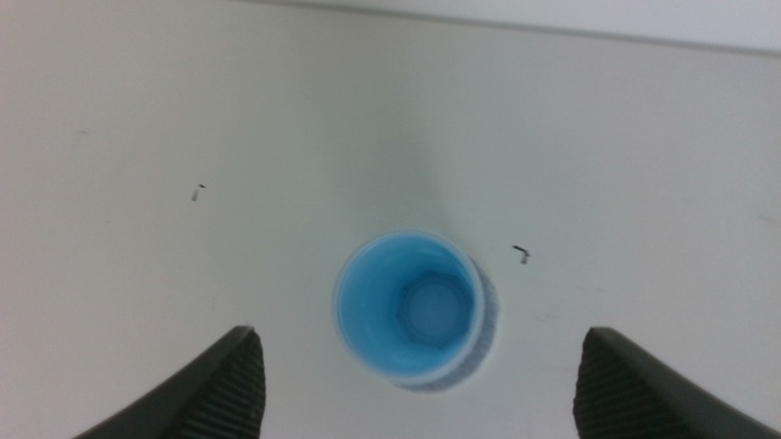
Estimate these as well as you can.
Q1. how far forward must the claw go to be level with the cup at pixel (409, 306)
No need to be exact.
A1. The fingertips would draw level with the cup at pixel (409, 306) after a forward move of 8 in.

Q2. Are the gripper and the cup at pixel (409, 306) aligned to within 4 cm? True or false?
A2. false

